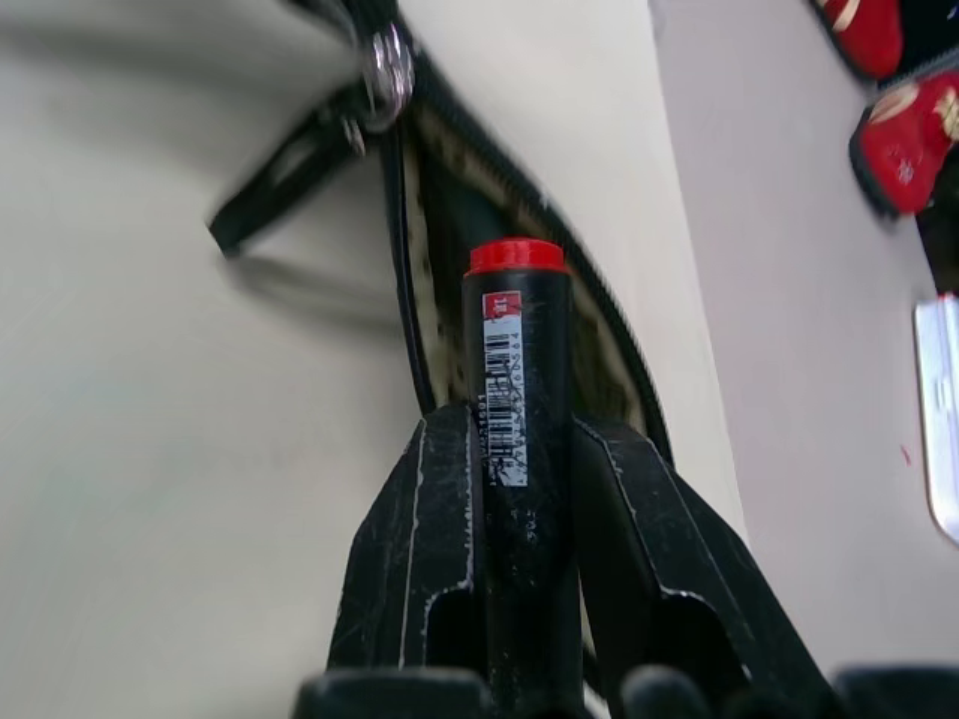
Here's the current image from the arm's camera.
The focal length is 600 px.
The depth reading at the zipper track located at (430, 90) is 12.4 cm.
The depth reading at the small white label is 9.1 cm.
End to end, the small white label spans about 3.0 cm.
